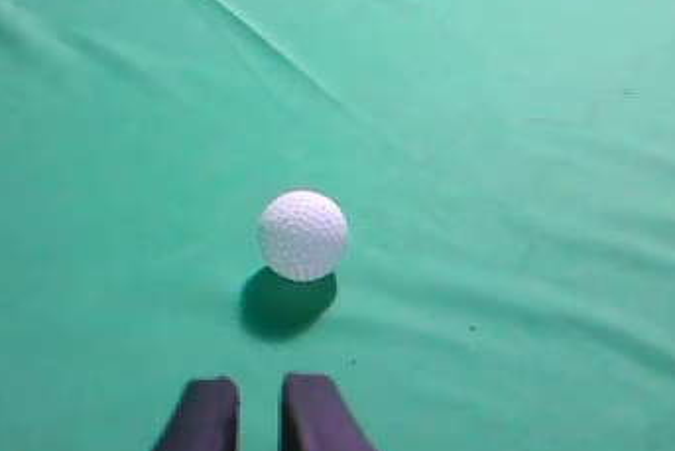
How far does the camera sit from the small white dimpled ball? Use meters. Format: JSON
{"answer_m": 0.407}
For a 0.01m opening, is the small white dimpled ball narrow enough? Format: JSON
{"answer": false}
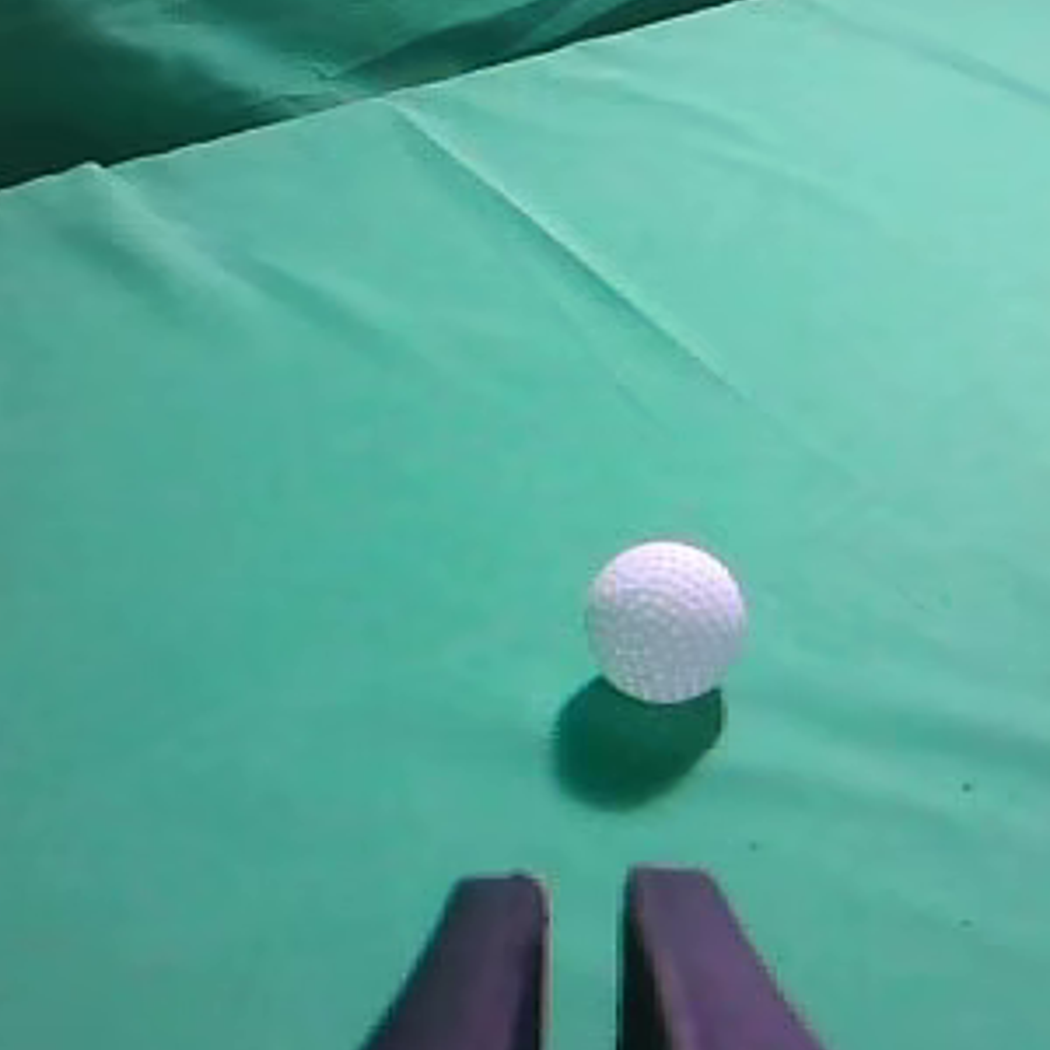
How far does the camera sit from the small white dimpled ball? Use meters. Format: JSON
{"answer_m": 0.406}
